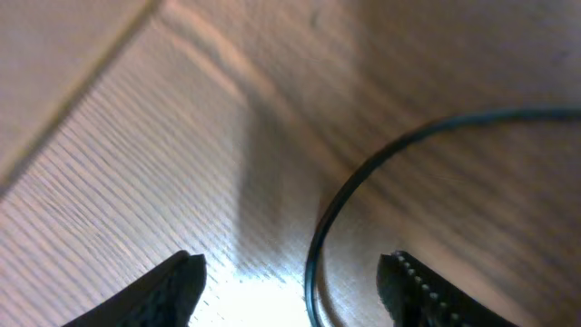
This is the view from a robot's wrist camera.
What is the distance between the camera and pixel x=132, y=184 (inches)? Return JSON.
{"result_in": 5.5}
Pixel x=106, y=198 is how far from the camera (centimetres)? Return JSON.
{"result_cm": 14.0}
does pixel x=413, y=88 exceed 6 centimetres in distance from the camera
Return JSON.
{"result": true}
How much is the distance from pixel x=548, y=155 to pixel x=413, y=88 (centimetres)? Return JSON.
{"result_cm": 6.2}
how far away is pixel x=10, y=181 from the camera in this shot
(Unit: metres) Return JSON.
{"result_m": 0.143}
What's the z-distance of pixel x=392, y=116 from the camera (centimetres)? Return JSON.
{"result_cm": 12.7}
